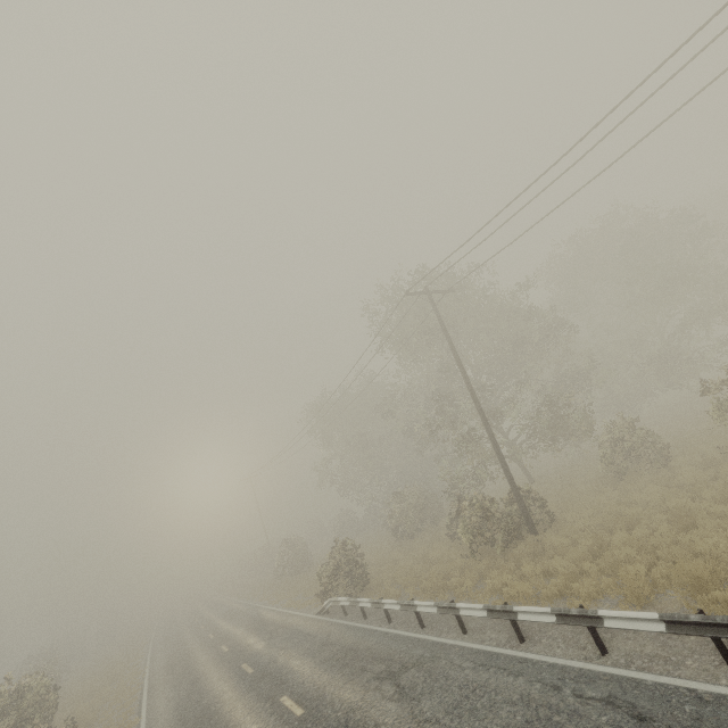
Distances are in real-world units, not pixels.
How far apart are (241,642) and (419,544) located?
36.0 ft

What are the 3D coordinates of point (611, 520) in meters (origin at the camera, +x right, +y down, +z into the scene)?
(8.72, 5.51, 12.83)

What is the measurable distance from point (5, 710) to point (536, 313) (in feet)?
103

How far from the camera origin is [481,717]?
647cm

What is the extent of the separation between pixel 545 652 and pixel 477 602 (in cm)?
423

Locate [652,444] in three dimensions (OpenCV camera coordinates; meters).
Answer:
(13.18, 3.67, 16.64)

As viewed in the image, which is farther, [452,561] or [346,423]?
[346,423]

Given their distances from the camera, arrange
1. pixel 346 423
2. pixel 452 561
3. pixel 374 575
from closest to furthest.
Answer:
pixel 452 561 < pixel 374 575 < pixel 346 423

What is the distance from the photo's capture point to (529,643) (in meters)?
8.36

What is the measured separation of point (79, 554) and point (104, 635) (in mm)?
31113

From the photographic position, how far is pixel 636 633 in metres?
7.20

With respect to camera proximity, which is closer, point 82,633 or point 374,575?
point 374,575

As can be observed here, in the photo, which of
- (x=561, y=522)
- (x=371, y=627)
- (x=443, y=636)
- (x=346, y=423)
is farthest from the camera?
(x=346, y=423)

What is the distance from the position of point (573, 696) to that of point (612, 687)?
0.63 meters

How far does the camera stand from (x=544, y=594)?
992cm

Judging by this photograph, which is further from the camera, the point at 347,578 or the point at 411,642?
the point at 347,578

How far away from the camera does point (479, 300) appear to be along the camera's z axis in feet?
82.3

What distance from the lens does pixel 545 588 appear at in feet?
32.7

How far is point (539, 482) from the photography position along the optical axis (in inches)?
878

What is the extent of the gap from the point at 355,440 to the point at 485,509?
20.3m
